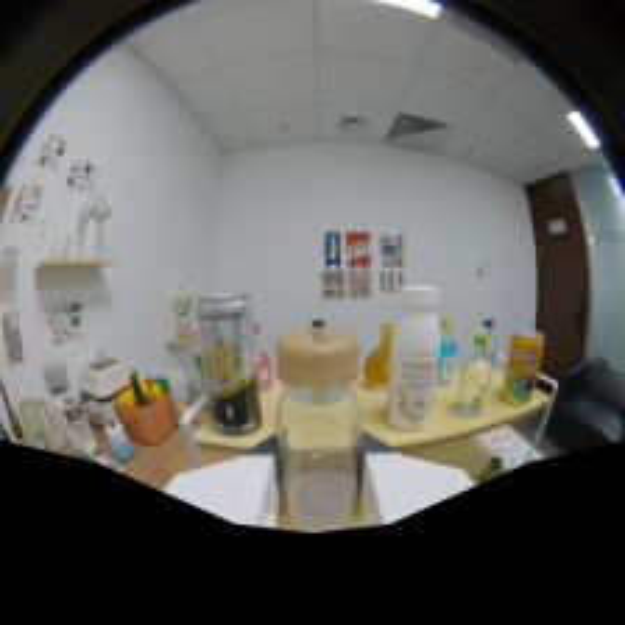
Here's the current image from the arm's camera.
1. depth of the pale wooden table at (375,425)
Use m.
0.242 metres.
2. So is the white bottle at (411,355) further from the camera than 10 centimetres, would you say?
Yes.
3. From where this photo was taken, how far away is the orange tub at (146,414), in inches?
21.7 inches.
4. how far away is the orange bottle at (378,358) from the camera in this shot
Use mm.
329 millimetres.
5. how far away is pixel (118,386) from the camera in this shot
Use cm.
60.8 centimetres.
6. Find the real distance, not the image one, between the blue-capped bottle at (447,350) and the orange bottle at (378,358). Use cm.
10.7 centimetres.
